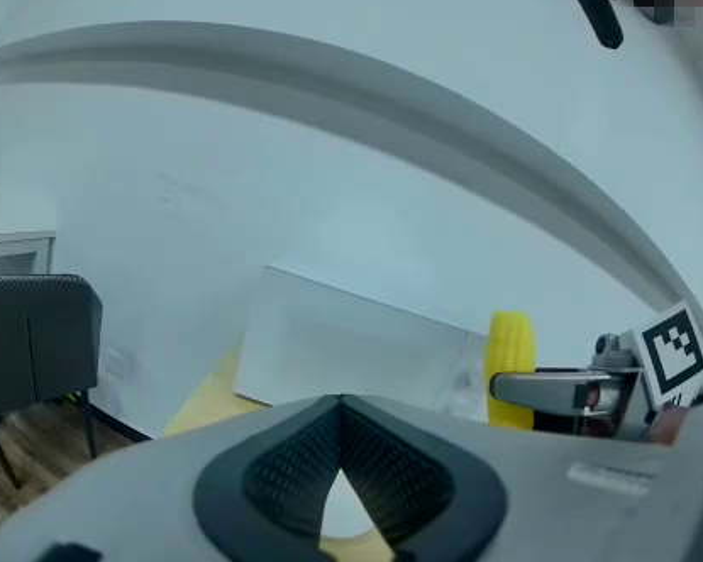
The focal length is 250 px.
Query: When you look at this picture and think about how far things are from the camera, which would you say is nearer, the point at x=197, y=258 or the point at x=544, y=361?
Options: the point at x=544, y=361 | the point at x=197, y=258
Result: the point at x=197, y=258
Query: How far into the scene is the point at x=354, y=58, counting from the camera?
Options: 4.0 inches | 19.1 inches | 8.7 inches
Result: 19.1 inches
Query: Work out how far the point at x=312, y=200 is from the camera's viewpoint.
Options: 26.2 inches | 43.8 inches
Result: 26.2 inches
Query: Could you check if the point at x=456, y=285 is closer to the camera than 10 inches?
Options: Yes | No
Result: No
